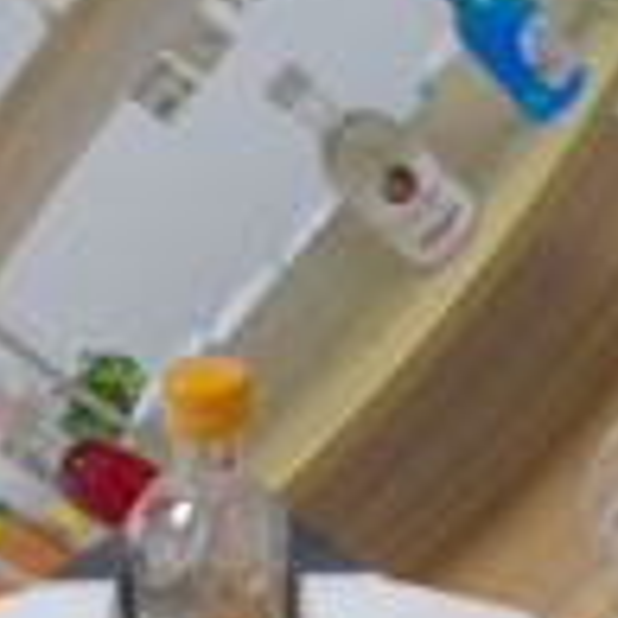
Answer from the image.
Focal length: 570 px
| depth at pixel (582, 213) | 414 mm |
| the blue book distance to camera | blue book not visible |
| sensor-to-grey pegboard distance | not in view |
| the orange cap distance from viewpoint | 88 mm |
